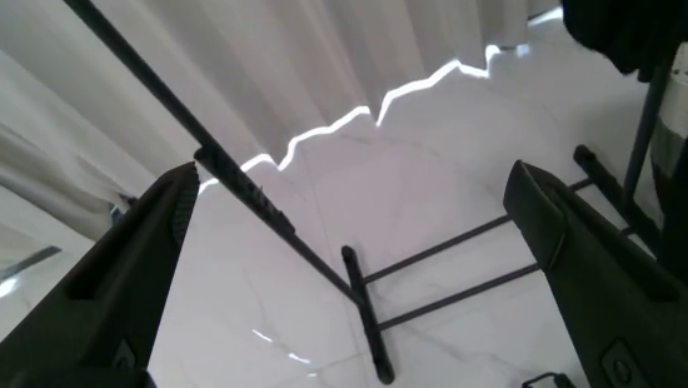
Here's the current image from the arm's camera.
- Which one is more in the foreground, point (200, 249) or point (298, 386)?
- Point (298, 386)
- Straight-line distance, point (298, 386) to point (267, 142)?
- 85 centimetres
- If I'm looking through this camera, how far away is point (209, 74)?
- 127 centimetres
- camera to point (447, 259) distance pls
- 116 centimetres
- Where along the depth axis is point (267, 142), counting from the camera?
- 153 centimetres
